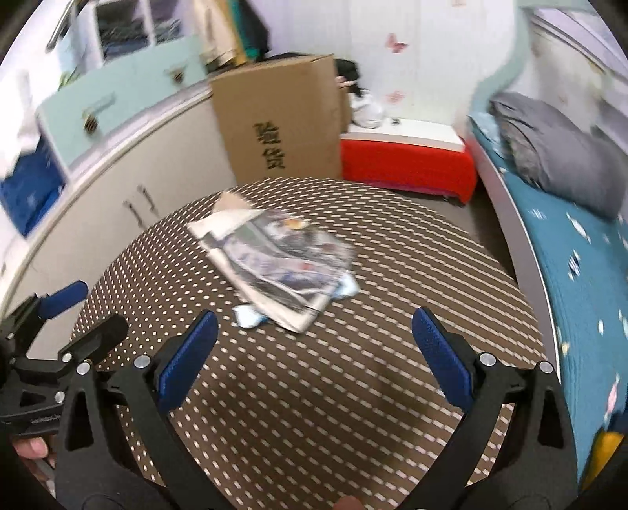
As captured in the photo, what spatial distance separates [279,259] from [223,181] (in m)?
0.951

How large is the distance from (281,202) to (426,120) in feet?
4.682

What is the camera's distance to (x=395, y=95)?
1.230 m

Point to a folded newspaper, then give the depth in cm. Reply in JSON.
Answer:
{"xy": [283, 263], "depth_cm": 21.4}

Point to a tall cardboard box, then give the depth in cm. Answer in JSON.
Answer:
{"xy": [283, 122], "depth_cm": 84.1}

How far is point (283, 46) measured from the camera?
1116 mm

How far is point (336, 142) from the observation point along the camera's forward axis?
3.492 feet

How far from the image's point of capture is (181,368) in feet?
0.225

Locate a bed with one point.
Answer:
(581, 255)

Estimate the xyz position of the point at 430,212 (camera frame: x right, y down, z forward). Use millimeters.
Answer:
(143, -36, 275)

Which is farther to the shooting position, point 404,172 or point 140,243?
point 404,172

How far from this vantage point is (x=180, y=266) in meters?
0.257

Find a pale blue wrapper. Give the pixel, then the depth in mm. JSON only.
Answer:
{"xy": [249, 318], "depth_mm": 191}

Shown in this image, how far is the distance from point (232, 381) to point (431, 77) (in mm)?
1605

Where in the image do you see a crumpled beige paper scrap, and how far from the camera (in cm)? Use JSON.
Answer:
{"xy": [232, 202], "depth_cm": 28.6}

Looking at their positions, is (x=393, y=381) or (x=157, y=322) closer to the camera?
(x=393, y=381)

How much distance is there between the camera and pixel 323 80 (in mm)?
759

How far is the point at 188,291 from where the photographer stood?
0.764ft

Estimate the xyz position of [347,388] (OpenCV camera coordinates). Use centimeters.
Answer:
(2.4, 11.2, 15.8)

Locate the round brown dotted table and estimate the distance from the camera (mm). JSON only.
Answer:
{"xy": [314, 412], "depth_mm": 147}

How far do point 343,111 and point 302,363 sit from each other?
124.1cm

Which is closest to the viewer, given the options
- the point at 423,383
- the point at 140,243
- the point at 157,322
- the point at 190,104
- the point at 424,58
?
the point at 423,383

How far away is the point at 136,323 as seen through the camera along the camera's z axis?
0.207 metres
